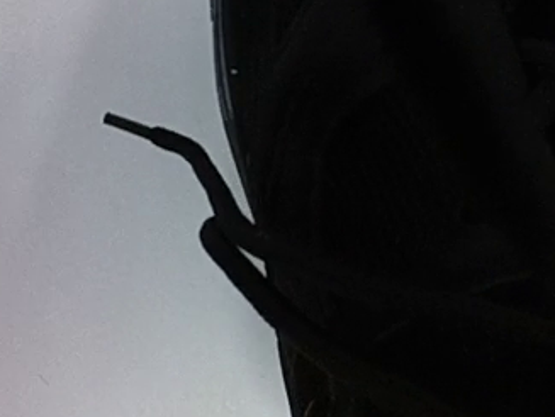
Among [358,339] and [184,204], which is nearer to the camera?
[358,339]

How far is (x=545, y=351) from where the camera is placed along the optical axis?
0.217 feet

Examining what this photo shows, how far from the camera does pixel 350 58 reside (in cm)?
7.8

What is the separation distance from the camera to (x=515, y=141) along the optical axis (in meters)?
0.067

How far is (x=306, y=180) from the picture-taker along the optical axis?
8.6cm

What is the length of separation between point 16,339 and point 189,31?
0.592 ft

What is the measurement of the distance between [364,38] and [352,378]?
0.048 metres

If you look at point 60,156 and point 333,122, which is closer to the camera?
point 333,122

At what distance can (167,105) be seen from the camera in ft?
0.927

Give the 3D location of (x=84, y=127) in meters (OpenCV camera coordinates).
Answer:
(-0.098, -0.038, 0.280)

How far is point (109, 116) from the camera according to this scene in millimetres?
282

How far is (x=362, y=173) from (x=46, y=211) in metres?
0.235

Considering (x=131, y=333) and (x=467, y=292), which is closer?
(x=467, y=292)

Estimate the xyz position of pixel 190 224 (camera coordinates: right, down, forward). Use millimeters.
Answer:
(-42, 8, 277)

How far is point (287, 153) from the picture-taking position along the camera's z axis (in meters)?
0.088

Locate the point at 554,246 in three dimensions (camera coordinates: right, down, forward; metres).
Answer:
(0.033, 0.005, 0.065)

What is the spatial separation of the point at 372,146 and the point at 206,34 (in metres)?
0.229

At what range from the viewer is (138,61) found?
285 millimetres

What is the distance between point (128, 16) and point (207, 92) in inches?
2.43

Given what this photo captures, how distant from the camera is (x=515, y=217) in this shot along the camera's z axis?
0.067 m

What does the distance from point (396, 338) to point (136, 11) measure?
0.258m
